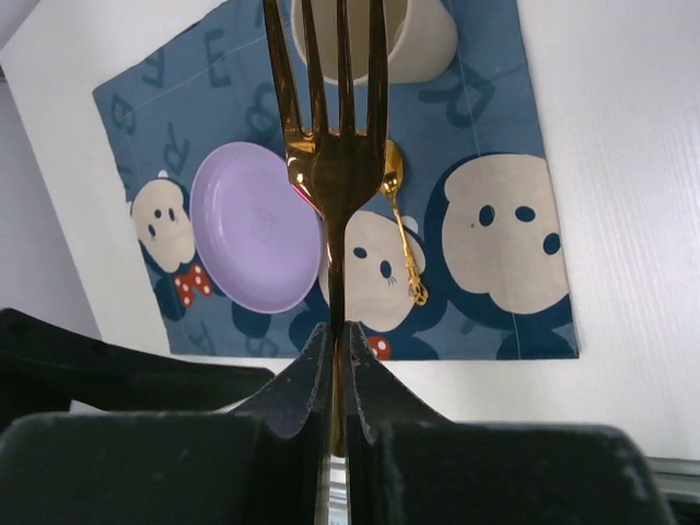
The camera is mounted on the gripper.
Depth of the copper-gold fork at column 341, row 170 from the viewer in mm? 127 mm
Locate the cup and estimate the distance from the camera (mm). column 421, row 49, 286 mm
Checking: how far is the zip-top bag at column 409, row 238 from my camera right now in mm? no zip-top bag in this image
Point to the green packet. green packet not found
